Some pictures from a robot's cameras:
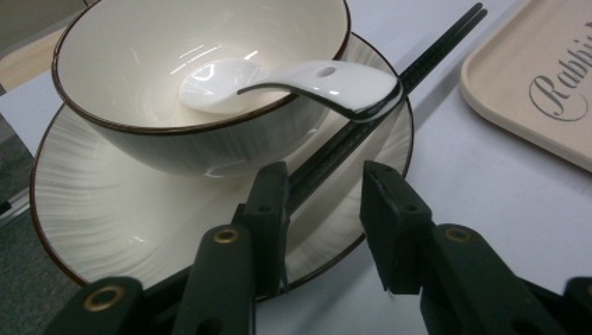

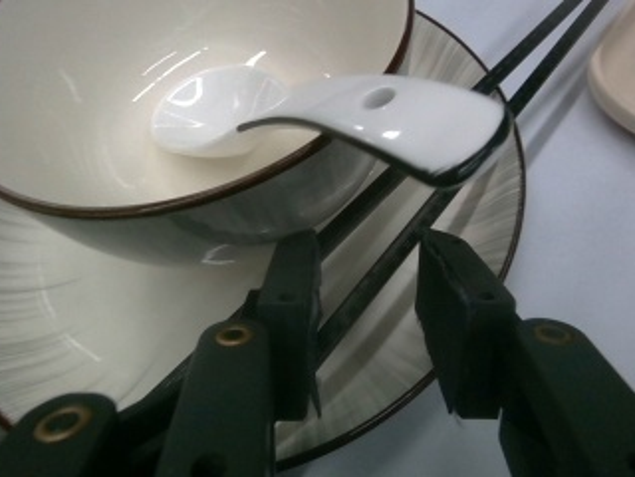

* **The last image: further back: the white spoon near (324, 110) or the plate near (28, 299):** the plate
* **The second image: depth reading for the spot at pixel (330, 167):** 9.0 cm
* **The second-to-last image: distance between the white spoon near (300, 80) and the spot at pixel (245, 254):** 5.2 cm
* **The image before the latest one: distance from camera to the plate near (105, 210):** 14.8 cm
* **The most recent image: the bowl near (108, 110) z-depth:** 14.3 cm
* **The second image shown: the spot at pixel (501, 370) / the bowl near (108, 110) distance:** 13.8 cm
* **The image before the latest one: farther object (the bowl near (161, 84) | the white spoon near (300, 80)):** the bowl
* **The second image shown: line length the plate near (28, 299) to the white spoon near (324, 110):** 12.4 cm
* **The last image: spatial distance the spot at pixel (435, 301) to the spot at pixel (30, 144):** 11.3 cm
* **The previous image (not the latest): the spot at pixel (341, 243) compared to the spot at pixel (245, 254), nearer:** the spot at pixel (245, 254)
